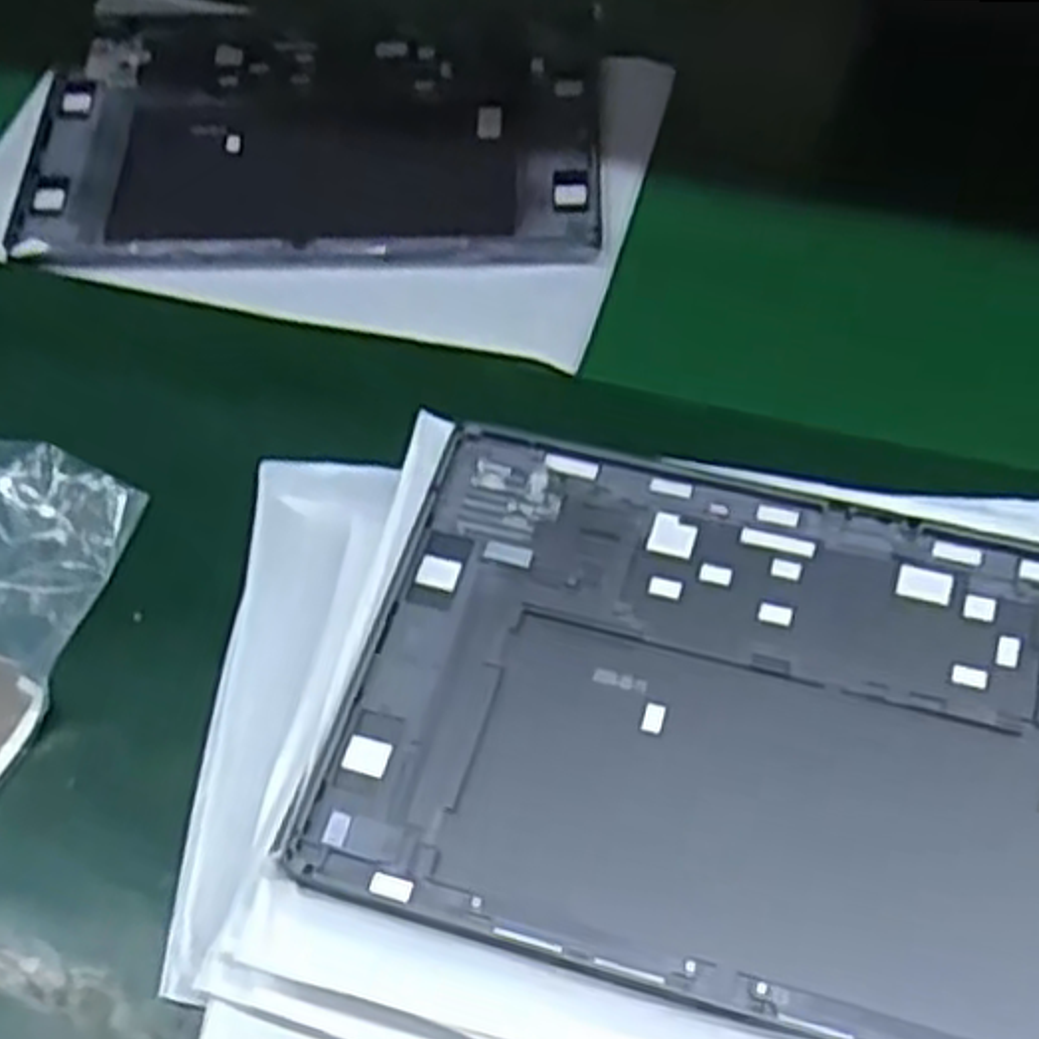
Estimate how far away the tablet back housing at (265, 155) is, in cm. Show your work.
Opposite edges: (35, 137), (598, 137)
Real size ≈ 25.7 cm
Apparent size = 598 - 35 = 563 px
Focal length ≈ 1250 px
Depth = focal length × real size / apparent size = 1250 × 25.7 / 563 = 57.1 cm
